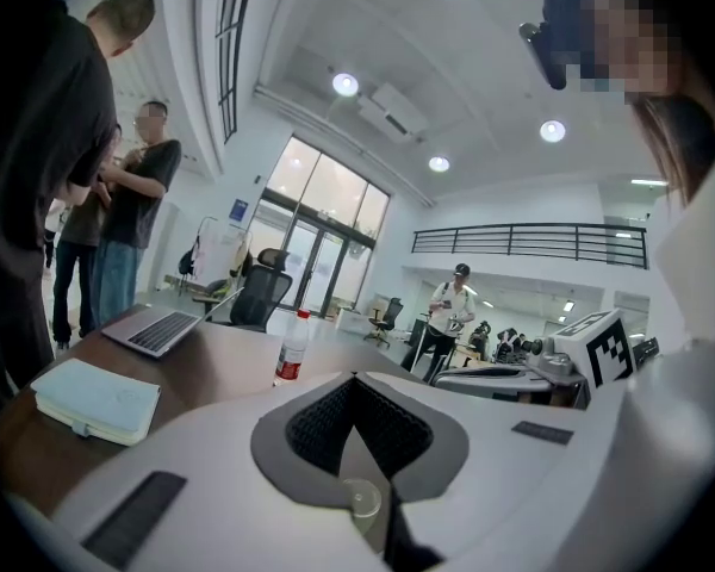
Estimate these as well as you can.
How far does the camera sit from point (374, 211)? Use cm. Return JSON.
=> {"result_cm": 532.8}
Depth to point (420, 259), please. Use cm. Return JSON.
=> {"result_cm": 538.7}
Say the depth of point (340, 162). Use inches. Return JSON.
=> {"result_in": 179.0}
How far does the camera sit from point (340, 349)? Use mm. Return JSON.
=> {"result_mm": 886}
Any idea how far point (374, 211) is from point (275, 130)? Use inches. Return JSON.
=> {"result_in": 138.3}
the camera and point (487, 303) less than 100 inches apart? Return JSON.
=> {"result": false}
